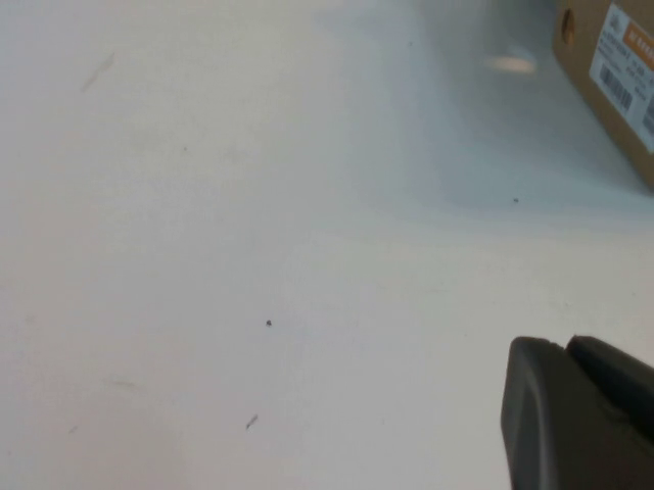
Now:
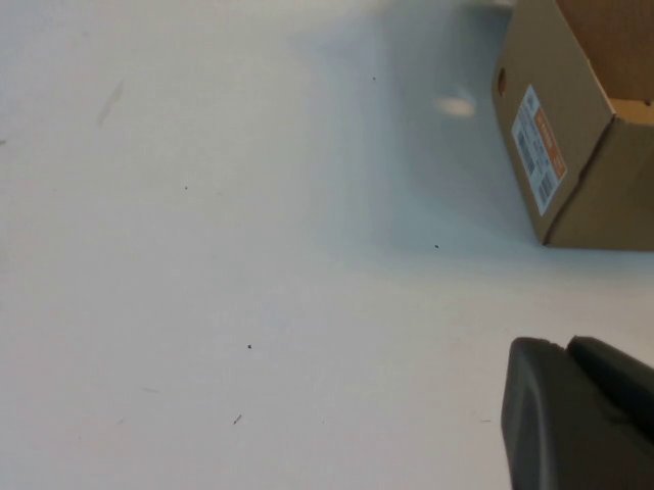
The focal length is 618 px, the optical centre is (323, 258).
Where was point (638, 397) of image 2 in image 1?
on the gripper
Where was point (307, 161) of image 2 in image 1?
[334, 119]
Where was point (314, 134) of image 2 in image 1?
[341, 93]
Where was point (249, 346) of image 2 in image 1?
[267, 324]
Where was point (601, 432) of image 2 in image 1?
on the gripper
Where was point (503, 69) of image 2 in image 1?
[568, 11]
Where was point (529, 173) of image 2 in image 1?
[624, 109]
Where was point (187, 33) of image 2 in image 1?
[189, 13]
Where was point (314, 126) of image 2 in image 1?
[341, 86]
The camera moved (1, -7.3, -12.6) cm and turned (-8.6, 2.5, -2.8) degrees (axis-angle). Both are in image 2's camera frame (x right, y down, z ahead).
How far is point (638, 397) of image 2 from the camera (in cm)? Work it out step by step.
Match in image 1: it moves with the camera, so can't triangulate
Depth by eye ≈ 8.8 cm
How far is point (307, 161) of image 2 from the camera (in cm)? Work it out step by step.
Match in image 1: (334, 119)
Lens distortion: small
With the camera's turn undone = (334, 119) rotated by (8.6, -2.5, 2.8) degrees = (316, 17)
Shift in y = 17 - 161 = -144 px
Pixels from centre = 17 - 258 = -241 px
Depth = (focal length * move down - pixels from centre * move ahead) / shift = (618 * (-7.3) - (-241) * (-12.6)) / (-144) = (-4511.4 - 3036.6) / (-144) = -7548 / (-144) = 52.4 cm
